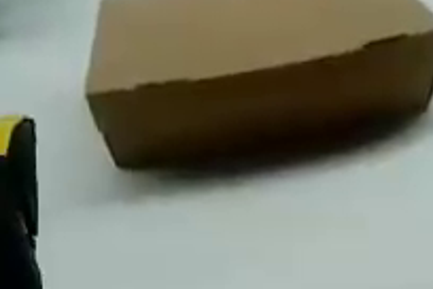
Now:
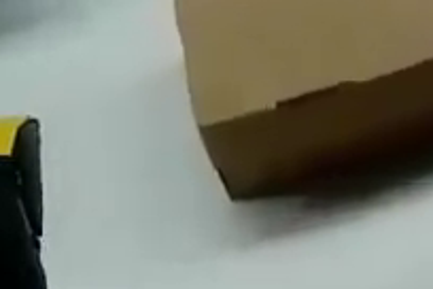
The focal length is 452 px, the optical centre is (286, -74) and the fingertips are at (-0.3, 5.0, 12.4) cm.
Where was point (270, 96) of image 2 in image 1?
[133, 81]
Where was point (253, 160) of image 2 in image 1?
[129, 132]
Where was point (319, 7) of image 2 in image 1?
[191, 33]
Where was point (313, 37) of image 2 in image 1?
[179, 51]
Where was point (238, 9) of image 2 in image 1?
[137, 30]
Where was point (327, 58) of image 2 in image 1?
[183, 65]
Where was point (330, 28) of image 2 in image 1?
[192, 47]
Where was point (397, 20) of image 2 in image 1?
[242, 45]
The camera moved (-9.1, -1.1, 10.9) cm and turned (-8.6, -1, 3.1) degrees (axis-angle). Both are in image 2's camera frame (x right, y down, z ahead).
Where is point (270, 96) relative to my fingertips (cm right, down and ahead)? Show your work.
In image 1: (133, 81)
Lens distortion: too large to triangulate
Depth ≈ 21.2 cm
Right of the camera ≈ -0.8 cm
Down from the camera ≈ 8.4 cm
Offset = (right, down, depth) - fingertips = (-0.8, 8.4, 21.2) - (-0.3, 5.0, 12.4) = (-0.5, 3.4, 8.8) cm
Would closing now pinch that exact spot? no
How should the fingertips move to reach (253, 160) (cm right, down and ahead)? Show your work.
In image 1: (129, 132)
Lens distortion: too large to triangulate
Depth ≈ 22.4 cm
Right of the camera ≈ -1.8 cm
Down from the camera ≈ 12.8 cm
Offset = (right, down, depth) - fingertips = (-1.8, 12.8, 22.4) - (-0.3, 5.0, 12.4) = (-1.5, 7.8, 10.0) cm
Would closing now pinch that exact spot? no
